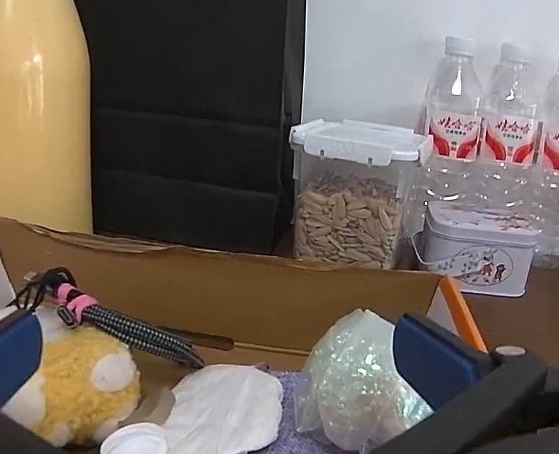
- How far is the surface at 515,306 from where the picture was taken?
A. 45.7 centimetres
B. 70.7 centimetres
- A
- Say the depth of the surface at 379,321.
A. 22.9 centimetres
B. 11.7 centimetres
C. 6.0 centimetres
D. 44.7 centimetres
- A
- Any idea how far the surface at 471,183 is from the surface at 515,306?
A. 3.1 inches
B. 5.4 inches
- B
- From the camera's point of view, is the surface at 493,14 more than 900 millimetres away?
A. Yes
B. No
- B
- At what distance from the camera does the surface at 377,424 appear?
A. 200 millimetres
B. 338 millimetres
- A
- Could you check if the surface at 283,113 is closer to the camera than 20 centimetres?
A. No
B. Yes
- A
